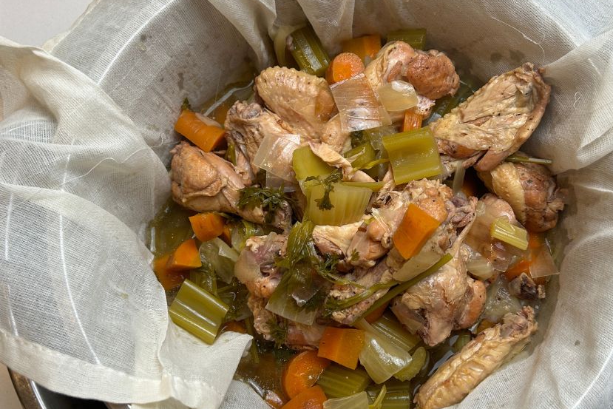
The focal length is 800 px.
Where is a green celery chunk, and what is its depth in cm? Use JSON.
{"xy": [336, 203], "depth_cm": 44.0}
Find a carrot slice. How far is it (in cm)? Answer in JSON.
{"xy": [414, 231], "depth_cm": 41.2}
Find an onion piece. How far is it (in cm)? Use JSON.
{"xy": [359, 104], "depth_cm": 46.0}
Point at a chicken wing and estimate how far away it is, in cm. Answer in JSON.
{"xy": [478, 361], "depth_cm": 43.7}
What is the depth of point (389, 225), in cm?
42.6
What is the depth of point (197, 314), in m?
0.458
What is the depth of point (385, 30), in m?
0.491
